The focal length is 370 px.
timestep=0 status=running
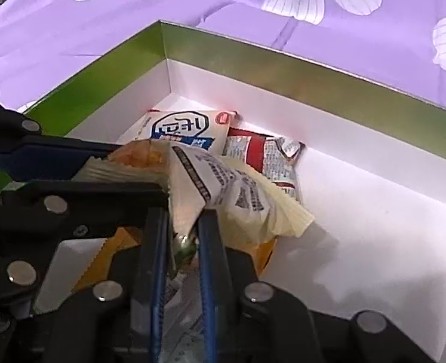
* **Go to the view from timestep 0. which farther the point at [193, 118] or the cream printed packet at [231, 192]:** the point at [193, 118]
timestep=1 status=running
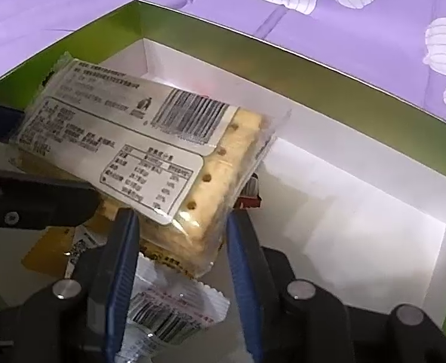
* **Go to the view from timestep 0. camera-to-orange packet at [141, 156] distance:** 5.1 inches
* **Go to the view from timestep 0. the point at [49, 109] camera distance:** 8.0 inches
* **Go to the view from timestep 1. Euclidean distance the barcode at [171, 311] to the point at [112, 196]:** 1.8 inches
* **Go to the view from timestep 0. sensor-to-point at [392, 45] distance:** 14.6 inches
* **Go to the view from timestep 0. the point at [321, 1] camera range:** 16.2 inches
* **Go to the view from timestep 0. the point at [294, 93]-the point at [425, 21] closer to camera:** the point at [294, 93]
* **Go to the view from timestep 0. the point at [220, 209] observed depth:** 5.1 inches
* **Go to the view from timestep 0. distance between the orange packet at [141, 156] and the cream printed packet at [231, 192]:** 1.4 inches
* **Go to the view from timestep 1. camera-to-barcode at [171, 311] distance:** 4.9 inches
